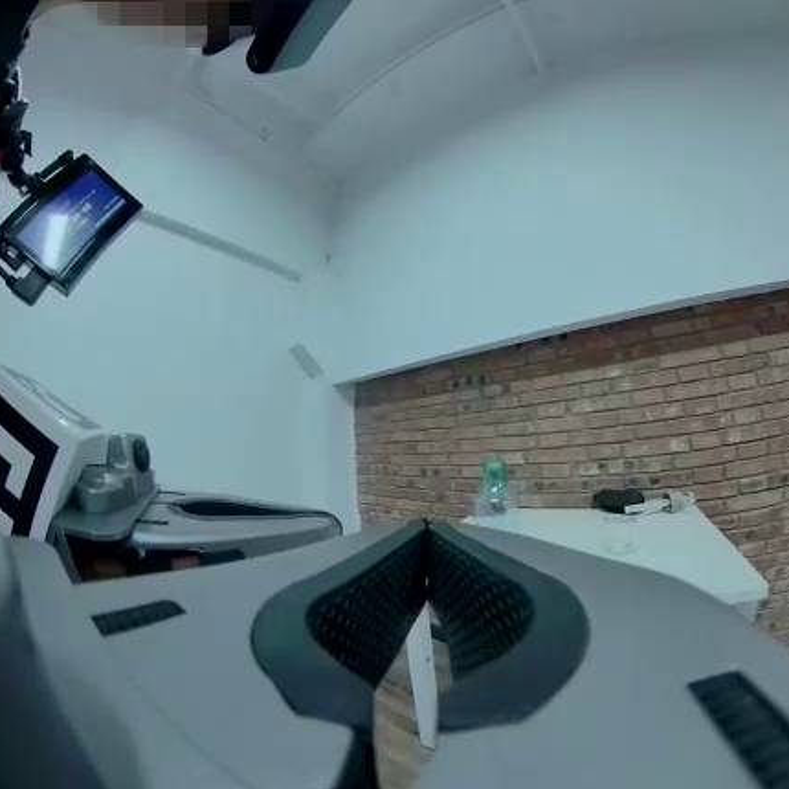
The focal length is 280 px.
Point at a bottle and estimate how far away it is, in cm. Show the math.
Pixel: (496, 498)
Edge pixels: (495, 459), (495, 514)
Apparent span = 514 - 459 = 55 px
Physical span: about 13.7 cm
Distance = focal length * physical span / apparent span = 280 * 13.7 / 55 = 69.7 cm
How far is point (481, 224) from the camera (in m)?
1.079
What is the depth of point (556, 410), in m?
0.977
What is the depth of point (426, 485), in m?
1.278
